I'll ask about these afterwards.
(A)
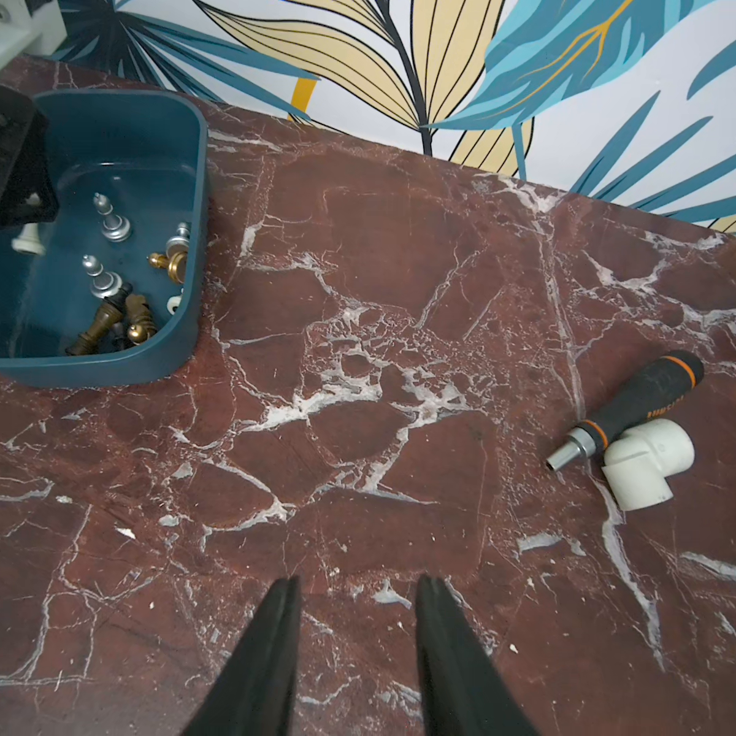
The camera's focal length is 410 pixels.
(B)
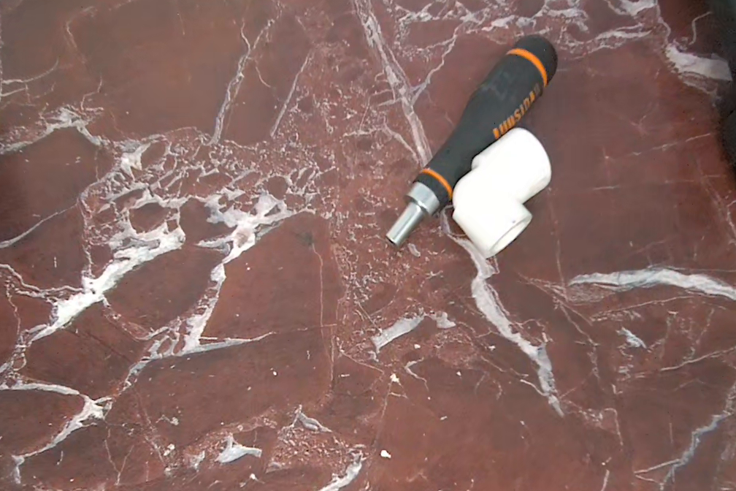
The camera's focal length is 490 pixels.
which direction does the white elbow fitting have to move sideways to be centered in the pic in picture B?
Left.

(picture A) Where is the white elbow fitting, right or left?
Right.

